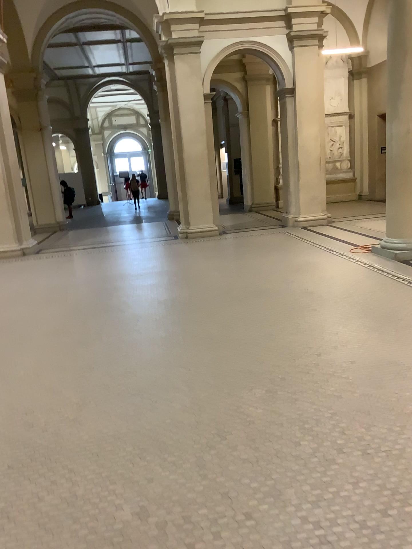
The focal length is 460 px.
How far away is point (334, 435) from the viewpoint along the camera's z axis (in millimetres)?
2594

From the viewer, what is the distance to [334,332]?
13.5 feet

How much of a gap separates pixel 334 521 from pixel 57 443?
5.34 ft

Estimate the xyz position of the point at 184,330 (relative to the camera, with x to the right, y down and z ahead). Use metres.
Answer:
(-0.20, 0.60, 4.47)

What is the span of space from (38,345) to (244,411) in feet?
7.71

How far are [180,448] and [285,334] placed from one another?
1.83 m

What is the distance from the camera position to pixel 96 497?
225 cm

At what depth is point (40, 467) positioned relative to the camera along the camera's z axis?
2529 mm

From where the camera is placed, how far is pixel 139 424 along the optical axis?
2861mm

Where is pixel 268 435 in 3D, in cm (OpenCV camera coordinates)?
(36, 96, 264)

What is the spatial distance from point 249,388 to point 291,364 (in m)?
0.49

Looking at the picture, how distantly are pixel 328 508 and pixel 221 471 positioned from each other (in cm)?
56

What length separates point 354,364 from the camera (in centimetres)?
345

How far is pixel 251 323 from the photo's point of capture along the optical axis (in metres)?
4.49

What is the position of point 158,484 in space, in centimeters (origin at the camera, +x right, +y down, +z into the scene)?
(-23, 109, 230)

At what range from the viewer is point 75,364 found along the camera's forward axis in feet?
12.6

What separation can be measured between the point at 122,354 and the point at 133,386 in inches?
25.9

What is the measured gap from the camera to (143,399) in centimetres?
318
